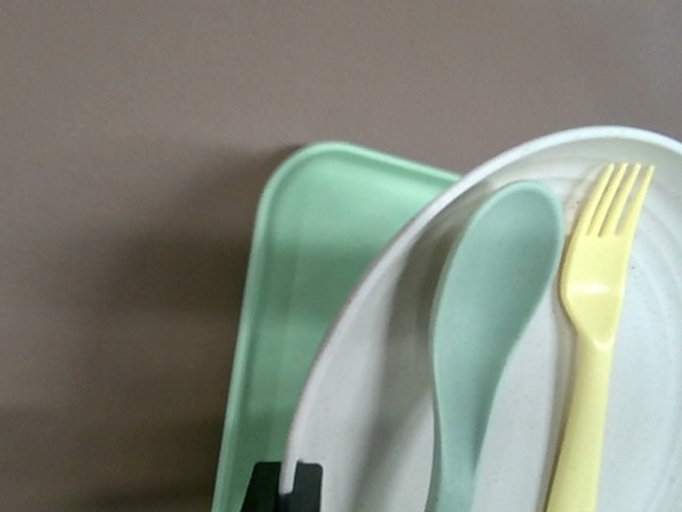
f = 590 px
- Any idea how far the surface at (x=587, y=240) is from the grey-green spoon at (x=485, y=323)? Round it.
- 0.05 m
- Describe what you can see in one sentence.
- A whitish round plate with a grey-green spoon and a yellow fork on it overlaps a light green tray on a brown surface, with dark gripper tips at the bottom edge.
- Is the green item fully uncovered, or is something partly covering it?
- It is partly covered.
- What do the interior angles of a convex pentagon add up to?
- 540 degrees
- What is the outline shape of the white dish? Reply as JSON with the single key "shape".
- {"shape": "round"}
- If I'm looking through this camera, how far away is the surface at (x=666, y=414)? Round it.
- 0.23 m
